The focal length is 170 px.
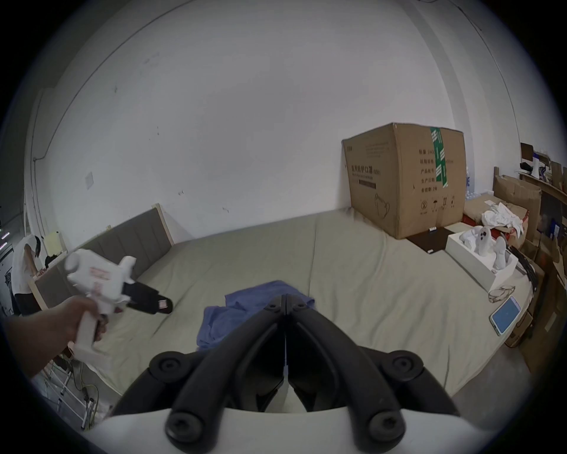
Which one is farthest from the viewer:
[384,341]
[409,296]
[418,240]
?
[418,240]

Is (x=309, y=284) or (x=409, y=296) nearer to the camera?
(x=409, y=296)

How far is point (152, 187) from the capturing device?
3.650 feet

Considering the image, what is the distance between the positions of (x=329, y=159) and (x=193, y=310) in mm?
1154

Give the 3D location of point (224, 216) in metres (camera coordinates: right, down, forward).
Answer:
(-0.442, -0.080, 1.218)

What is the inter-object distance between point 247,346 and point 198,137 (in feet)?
4.336

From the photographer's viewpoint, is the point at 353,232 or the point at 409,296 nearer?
the point at 409,296

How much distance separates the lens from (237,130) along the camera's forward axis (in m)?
1.003

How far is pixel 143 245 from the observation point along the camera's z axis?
90.6 centimetres

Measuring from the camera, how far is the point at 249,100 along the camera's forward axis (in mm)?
926

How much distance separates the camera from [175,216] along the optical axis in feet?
3.958

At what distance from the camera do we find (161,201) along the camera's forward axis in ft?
3.803

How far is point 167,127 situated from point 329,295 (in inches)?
59.59

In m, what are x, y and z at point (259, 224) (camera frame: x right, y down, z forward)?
(-0.178, -0.024, 1.238)

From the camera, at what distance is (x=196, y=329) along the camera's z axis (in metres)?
0.400

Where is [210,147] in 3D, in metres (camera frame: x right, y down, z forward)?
(-0.522, -0.572, 1.035)

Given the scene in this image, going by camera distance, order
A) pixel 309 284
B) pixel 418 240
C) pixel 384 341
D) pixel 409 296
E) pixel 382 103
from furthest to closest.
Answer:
pixel 382 103 → pixel 418 240 → pixel 309 284 → pixel 409 296 → pixel 384 341

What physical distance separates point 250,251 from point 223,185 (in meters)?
0.586

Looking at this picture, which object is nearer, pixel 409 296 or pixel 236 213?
pixel 409 296

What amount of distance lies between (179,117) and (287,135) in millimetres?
849

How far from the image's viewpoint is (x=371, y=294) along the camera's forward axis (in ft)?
1.355

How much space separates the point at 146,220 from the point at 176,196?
0.307m

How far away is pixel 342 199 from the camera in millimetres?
1182
